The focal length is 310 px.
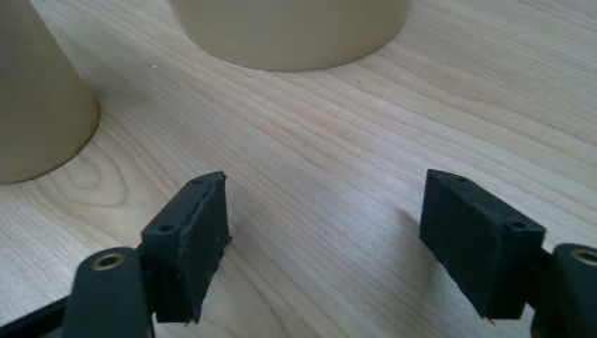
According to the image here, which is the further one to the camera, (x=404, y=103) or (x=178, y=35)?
(x=178, y=35)

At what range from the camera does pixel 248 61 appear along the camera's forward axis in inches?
5.57

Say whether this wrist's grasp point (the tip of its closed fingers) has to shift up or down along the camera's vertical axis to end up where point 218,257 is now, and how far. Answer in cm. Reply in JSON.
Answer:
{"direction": "down", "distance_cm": 1.8}

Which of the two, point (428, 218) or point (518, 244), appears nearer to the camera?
point (518, 244)

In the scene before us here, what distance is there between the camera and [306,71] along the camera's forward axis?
14.3 cm

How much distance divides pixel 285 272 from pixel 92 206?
7.4 centimetres

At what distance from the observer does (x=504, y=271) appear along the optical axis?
0.204ft

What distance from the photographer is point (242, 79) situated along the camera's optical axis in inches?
5.58

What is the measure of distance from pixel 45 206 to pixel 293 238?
91mm

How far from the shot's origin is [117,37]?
6.18 inches

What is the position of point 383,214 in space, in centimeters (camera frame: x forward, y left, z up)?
(10.8, -3.1, -1.6)

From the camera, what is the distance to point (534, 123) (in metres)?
0.128

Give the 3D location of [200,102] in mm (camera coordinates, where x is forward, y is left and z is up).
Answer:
(135, 43, 30)

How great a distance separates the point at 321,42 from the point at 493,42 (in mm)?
92

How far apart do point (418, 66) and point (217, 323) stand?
5.38 inches

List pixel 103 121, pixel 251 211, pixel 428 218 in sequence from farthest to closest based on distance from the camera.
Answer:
1. pixel 103 121
2. pixel 251 211
3. pixel 428 218

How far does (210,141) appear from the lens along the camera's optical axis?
0.408 feet

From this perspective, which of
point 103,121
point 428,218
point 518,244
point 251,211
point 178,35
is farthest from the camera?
point 178,35

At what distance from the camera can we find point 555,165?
0.387 feet

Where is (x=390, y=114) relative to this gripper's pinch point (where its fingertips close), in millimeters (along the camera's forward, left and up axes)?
(18, -31, 32)

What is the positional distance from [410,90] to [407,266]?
0.258 feet

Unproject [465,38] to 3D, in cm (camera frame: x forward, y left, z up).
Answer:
(15.5, -8.6, 6.7)

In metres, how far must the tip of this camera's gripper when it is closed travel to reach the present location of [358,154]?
0.023

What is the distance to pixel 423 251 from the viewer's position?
10.2 centimetres

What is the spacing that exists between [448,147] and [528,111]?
43 mm

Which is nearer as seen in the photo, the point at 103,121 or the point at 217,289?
the point at 217,289

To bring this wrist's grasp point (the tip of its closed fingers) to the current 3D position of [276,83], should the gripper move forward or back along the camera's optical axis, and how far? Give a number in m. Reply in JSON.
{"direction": "forward", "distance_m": 0.028}
